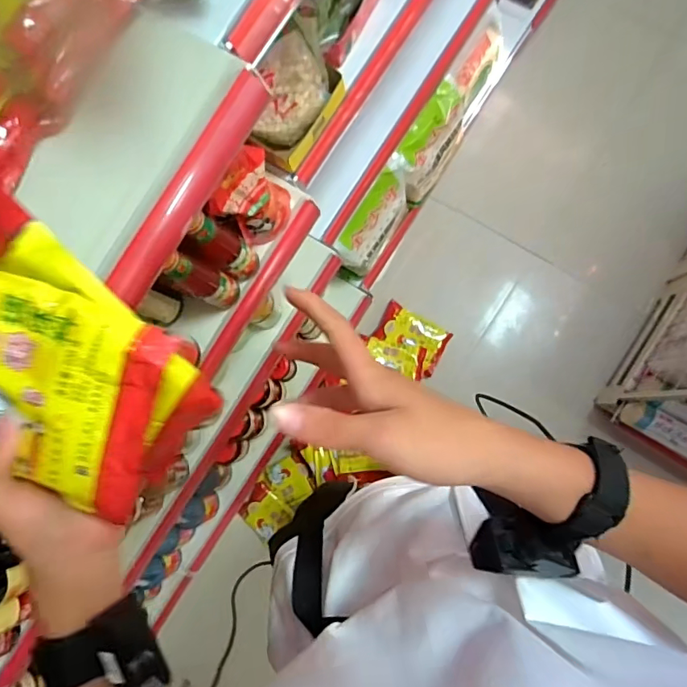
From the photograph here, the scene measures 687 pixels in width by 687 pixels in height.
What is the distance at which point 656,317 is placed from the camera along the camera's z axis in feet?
4.783

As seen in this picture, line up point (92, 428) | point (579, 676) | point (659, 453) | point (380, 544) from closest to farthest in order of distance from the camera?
point (579, 676), point (92, 428), point (380, 544), point (659, 453)

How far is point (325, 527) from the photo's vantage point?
1.971 ft

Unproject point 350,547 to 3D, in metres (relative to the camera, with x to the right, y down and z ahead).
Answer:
(0.007, 0.212, 0.510)

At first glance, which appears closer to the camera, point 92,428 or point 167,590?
point 92,428

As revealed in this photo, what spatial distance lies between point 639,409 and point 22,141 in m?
1.330

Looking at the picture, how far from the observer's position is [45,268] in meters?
0.310

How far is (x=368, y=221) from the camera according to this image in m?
1.212

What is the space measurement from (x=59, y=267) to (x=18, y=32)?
0.818 ft

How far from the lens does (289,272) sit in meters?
1.044

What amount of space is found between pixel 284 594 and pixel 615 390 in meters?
1.197

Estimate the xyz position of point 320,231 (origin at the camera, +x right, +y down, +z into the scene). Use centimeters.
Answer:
(-5.2, -25.4, 110.8)

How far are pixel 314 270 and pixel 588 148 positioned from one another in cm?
147.4

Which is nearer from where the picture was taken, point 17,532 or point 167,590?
point 17,532

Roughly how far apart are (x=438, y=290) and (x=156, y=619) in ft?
4.264

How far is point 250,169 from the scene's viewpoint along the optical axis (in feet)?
2.022

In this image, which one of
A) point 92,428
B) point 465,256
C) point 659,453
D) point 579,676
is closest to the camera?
point 579,676

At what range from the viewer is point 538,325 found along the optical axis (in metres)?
1.478

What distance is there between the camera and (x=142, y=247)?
467 mm

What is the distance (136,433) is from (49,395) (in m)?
0.056

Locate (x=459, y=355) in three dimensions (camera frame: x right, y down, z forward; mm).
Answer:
(396, 40, 1670)

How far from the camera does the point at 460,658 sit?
309mm

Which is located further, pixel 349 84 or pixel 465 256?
pixel 465 256
